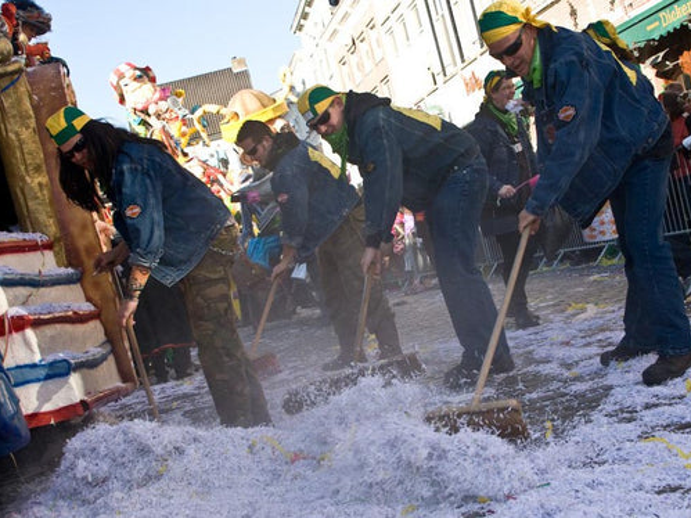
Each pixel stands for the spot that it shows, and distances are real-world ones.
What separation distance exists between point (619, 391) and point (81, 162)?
2811mm

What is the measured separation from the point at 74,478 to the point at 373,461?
1.42 metres

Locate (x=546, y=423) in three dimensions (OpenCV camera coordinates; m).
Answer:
(0.83, 0.68, 3.10)

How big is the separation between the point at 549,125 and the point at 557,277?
6.14 meters

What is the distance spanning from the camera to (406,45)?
30282mm

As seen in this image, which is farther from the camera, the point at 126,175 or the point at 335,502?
the point at 126,175

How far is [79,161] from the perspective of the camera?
12.3 feet

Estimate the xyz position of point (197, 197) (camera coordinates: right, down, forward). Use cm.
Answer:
(-81, -34, 408)

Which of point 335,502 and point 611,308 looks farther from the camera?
point 611,308

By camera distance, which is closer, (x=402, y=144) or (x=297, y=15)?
(x=402, y=144)

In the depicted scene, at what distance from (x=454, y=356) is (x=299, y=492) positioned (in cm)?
280

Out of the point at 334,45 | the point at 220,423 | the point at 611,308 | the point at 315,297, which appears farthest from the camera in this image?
the point at 334,45

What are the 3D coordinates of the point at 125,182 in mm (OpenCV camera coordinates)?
(-1104, -386, 3735)

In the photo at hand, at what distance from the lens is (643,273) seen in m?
3.65

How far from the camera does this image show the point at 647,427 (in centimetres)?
278

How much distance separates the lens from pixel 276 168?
19.5 ft

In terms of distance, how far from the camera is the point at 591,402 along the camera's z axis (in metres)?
3.30

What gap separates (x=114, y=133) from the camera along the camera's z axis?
383 centimetres

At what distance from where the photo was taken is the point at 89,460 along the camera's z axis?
3.26 m

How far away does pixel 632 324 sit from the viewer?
3.95 meters

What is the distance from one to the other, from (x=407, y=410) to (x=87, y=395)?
4.68ft

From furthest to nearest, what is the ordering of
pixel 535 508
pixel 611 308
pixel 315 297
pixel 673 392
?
pixel 315 297 → pixel 611 308 → pixel 673 392 → pixel 535 508

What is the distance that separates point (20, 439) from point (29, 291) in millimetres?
1280
